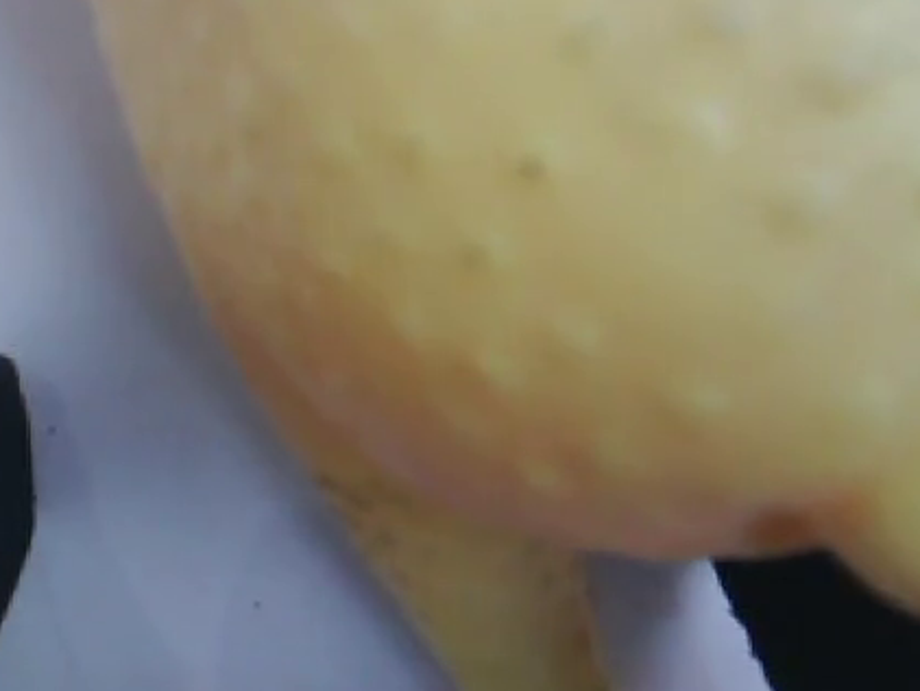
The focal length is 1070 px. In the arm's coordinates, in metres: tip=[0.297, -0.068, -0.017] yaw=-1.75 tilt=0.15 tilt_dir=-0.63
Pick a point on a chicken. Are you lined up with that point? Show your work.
Chicken: at (594, 110)
Where the gripper would land: (362, 475)
Offset right in the picture: about 0.008 m
Offset up in the picture: about 0.049 m
Picture right, in the arm's axes = (cos(yaw), sin(yaw)) = (cos(-1.75), sin(-1.75)) = (-0.178, -0.984)
Picture up, in the arm's axes = (-sin(yaw), cos(yaw)) = (0.984, -0.178)
Move = offset right * picture right + offset up * picture up = 0.008 * (-0.178, -0.984) + 0.049 * (0.984, -0.178) = (0.047, -0.017) m
New position = tip + move = (0.297, -0.068) + (0.047, -0.017) = (0.344, -0.085) m
Length of the move = sqrt(0.047^2 + (-0.017)^2) = 0.050 m
Lined up (within 0.02 m)? 0.050 >= 0.02, so no
